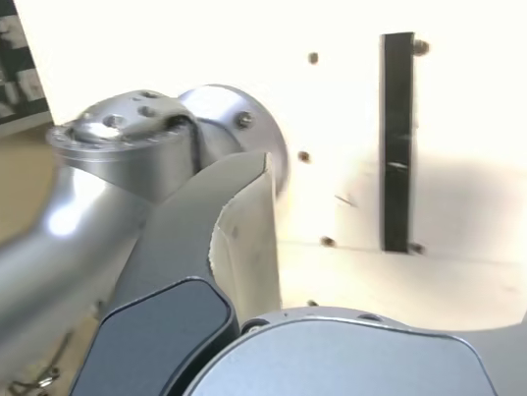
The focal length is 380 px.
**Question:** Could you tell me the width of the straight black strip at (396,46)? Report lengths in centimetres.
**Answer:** 1.9 centimetres

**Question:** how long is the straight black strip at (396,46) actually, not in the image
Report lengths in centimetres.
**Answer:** 14.8 centimetres

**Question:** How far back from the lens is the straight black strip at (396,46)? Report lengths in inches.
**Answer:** 8.8 inches

